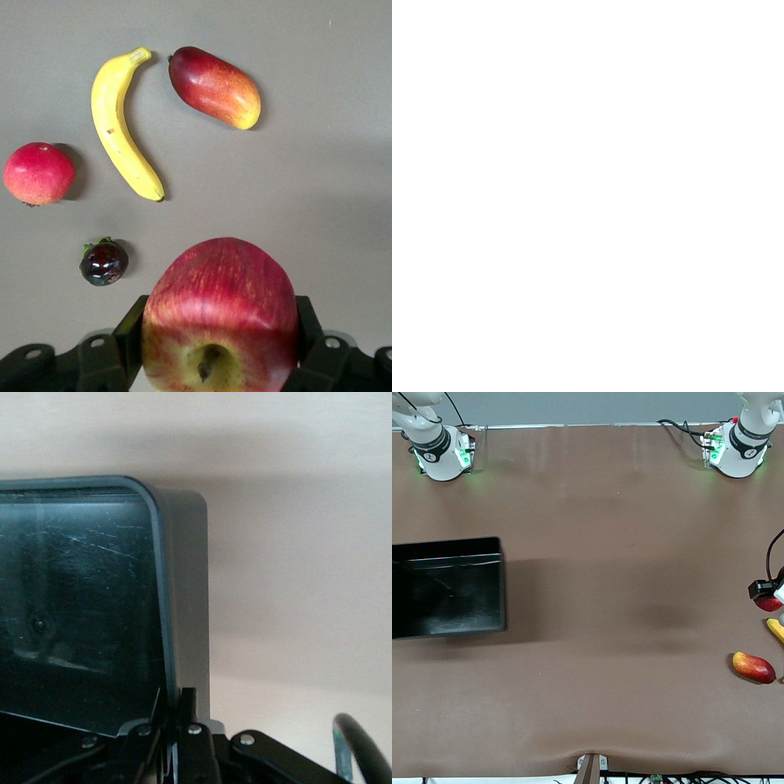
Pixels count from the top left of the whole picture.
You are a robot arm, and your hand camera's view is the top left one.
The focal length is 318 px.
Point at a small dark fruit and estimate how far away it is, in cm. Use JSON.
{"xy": [105, 261], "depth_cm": 42.4}
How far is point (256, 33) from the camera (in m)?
0.383
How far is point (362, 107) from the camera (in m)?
0.395
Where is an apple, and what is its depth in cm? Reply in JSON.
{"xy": [217, 286], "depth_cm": 12.6}
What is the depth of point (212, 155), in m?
0.423
